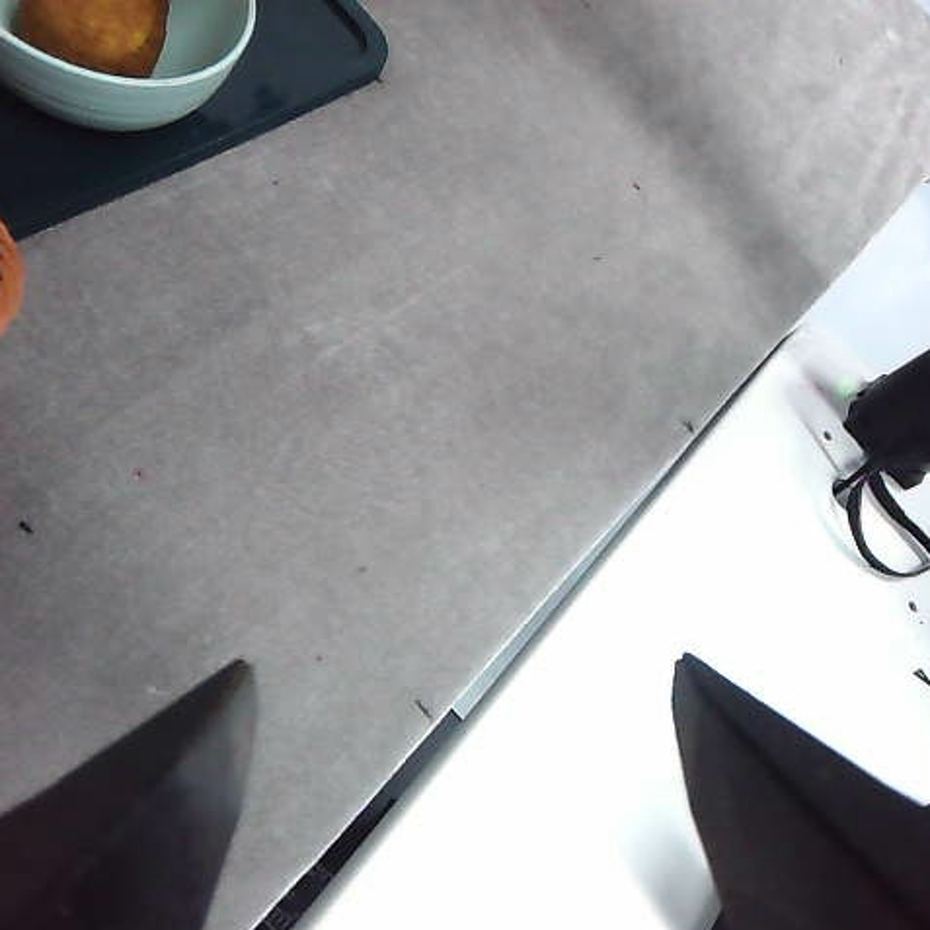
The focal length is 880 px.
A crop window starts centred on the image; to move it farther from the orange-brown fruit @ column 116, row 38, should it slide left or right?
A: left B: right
B

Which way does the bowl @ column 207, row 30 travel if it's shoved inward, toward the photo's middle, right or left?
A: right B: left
A

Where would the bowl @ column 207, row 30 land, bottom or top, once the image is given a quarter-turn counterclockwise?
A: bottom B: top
A

